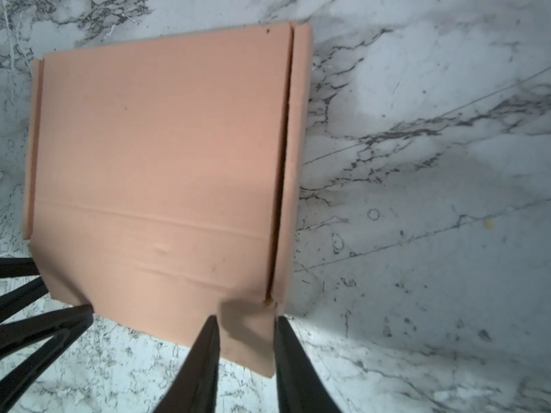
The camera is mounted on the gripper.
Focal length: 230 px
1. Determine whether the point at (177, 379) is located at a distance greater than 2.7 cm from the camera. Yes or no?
yes
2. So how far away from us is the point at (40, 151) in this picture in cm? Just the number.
11.2
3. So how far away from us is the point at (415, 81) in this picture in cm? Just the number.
12.3
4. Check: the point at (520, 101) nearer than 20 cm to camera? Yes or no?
yes
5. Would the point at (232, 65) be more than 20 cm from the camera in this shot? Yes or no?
no
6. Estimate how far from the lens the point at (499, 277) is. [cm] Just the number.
11.8
